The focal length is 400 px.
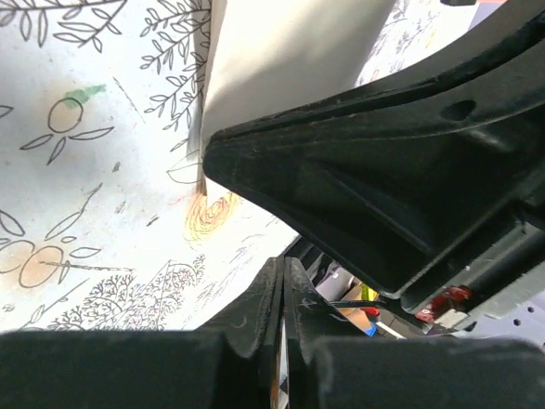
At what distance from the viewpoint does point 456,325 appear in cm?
12.9

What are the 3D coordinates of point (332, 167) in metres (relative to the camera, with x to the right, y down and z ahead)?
(0.018, -0.011, 0.120)

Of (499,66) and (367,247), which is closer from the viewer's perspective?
(499,66)

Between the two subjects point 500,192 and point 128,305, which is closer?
point 500,192

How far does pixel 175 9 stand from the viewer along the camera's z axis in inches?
3.96

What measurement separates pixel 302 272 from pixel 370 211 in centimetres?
2.8

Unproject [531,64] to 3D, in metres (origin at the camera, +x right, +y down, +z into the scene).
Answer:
(0.062, -0.033, 0.093)

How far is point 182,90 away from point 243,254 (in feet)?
0.43

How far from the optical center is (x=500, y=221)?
104 mm

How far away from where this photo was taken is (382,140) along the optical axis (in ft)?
0.36

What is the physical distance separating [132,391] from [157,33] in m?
0.09

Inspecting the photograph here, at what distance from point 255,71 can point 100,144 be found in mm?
63

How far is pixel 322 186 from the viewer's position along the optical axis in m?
0.12

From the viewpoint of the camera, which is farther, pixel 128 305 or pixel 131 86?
pixel 128 305

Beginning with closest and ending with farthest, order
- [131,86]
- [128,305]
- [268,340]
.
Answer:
1. [268,340]
2. [131,86]
3. [128,305]

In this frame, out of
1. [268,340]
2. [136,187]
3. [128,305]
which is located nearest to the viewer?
[268,340]

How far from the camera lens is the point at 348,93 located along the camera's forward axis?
12.7 centimetres

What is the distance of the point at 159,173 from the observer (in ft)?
0.42

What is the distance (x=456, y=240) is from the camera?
0.370ft

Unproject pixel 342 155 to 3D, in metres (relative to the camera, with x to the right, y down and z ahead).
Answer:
(0.020, -0.014, 0.117)

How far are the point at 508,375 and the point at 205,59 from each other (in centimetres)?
11.2

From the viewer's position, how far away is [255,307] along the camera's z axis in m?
0.09
